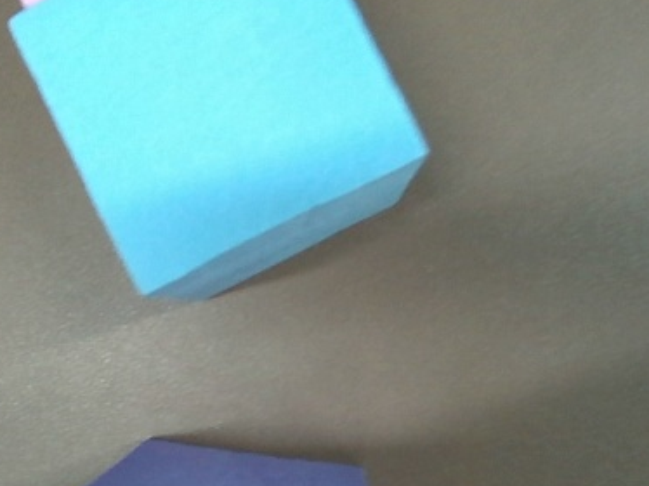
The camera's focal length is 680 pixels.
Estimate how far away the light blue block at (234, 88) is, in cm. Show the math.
True size: about 5.8 cm
Edges: (78, 169), (364, 23)
Size in the image = sqrt((364 - 78)^2 + (169 - 23)^2) = 321 px
Depth = focal length * true size / size in the image = 680 * 5.8 / 321 = 12.3 cm
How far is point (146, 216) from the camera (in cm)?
12.4
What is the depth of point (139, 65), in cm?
12.4
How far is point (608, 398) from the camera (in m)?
0.172
